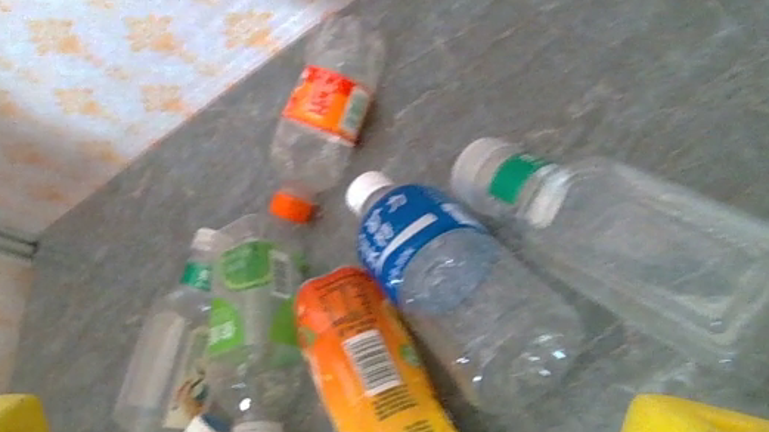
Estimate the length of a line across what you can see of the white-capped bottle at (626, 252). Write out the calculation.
Real span: about 5.9 cm
Edge pixels: (604, 305), (658, 179)
Apparent span = sqrt((658 - 604)^2 + (305 - 179)^2) = 137 px
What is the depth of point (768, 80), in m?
0.268
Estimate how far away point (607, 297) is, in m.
0.240
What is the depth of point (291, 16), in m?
0.543
